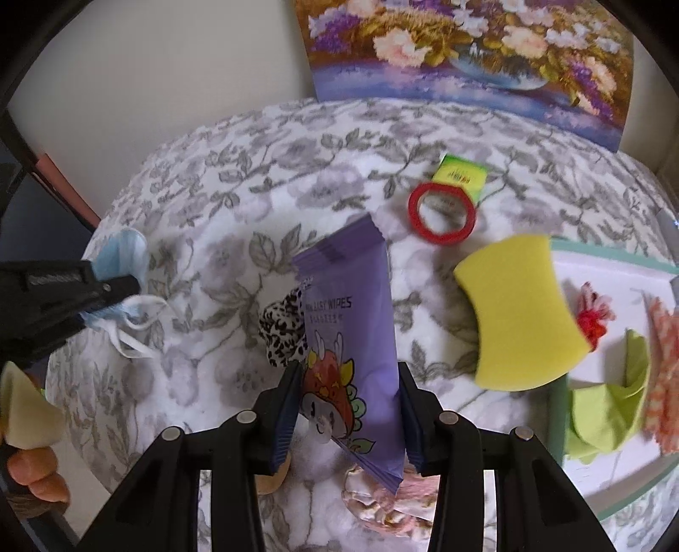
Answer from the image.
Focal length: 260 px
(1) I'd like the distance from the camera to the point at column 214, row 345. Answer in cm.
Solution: The depth is 20.8 cm.
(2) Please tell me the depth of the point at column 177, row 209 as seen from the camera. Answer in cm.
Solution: Around 31.1 cm.
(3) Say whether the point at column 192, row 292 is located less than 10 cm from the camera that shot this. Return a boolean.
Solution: false
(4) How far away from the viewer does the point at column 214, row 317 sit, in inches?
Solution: About 8.6 in from the camera.
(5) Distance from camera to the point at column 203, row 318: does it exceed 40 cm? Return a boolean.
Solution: false
